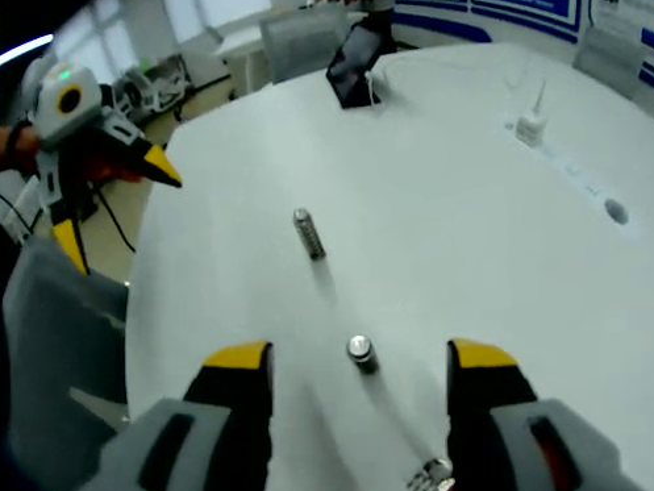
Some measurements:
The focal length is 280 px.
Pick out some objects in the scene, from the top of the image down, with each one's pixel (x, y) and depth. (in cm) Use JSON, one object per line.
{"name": "grey chair", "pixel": [300, 42], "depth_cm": 113.8}
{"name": "black tablet", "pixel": [361, 49], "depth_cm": 45.5}
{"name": "white desk", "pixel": [250, 53], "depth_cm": 158.1}
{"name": "white glue bottle", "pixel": [529, 127], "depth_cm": 31.5}
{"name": "silver metal cylinder", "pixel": [303, 221], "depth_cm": 21.7}
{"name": "silver metal cylinder", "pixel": [361, 350], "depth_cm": 14.0}

